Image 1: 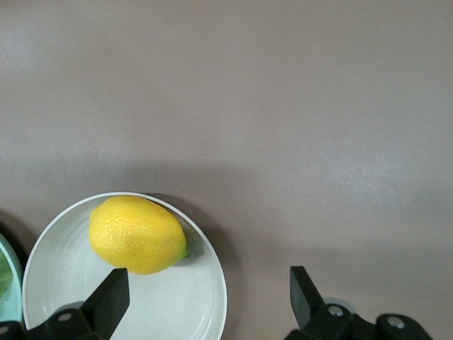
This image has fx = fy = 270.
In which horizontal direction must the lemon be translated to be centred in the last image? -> Right.
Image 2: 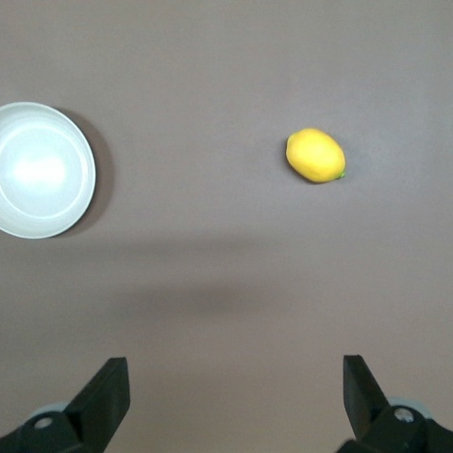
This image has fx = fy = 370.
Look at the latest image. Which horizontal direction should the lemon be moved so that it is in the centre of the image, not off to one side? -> Left.
